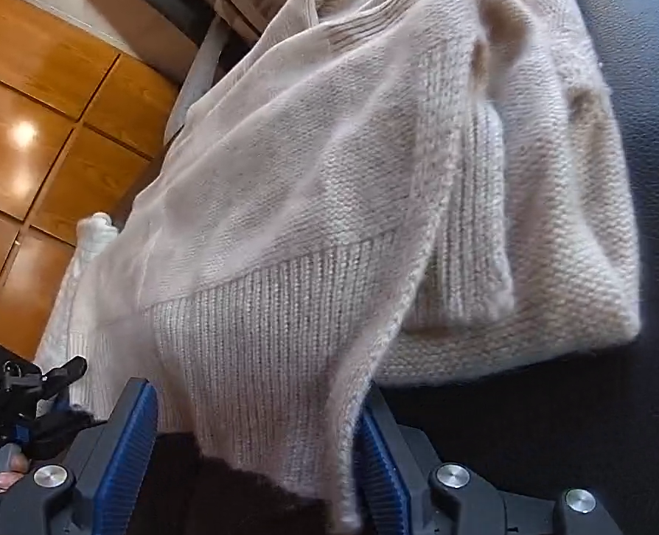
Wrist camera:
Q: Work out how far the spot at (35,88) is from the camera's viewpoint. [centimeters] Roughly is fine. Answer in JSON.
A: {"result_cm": 111}
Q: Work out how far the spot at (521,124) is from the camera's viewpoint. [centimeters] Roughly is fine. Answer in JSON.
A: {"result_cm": 10}
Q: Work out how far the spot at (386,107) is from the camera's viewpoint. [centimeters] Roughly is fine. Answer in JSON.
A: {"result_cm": 13}
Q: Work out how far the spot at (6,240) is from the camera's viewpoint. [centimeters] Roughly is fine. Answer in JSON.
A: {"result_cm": 96}
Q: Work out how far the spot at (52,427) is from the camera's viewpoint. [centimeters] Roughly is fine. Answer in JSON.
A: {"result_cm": 34}
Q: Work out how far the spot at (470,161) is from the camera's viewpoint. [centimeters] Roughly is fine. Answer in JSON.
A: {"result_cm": 11}
